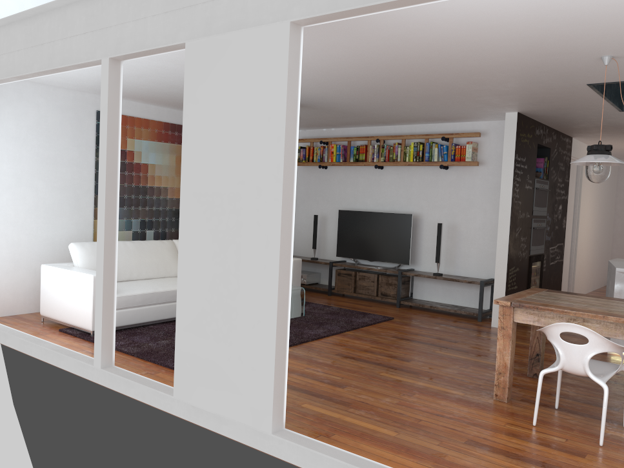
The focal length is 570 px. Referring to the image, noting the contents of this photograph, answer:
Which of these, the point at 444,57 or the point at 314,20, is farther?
the point at 444,57

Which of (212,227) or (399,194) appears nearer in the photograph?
(212,227)

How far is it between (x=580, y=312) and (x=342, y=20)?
7.98 feet

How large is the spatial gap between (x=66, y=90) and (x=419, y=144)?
174 inches

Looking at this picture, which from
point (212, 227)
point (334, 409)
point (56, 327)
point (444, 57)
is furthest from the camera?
point (56, 327)

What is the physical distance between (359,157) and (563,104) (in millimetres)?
3048

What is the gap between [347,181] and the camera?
8.64m

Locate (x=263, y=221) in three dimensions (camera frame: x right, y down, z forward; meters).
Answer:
(-0.25, -0.07, 2.96)

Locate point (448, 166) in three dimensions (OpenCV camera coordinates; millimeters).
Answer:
(1827, -896, 7640)

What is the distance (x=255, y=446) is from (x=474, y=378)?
2.22 m

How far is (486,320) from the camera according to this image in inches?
281

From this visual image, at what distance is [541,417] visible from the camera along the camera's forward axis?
383 centimetres

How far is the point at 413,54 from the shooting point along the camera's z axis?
168 inches

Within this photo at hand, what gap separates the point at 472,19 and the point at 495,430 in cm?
252

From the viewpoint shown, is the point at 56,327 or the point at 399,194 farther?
the point at 399,194

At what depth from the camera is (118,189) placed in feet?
12.8

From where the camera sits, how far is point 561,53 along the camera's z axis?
160 inches

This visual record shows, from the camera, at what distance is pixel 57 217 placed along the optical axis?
21.2ft

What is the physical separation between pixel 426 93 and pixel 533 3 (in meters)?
2.60

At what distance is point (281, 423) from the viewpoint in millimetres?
3008

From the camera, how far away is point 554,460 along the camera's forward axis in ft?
10.4

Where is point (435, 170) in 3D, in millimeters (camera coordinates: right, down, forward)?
(1672, -866, 7759)

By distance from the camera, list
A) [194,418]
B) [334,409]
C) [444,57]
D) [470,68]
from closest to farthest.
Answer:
1. [194,418]
2. [334,409]
3. [444,57]
4. [470,68]
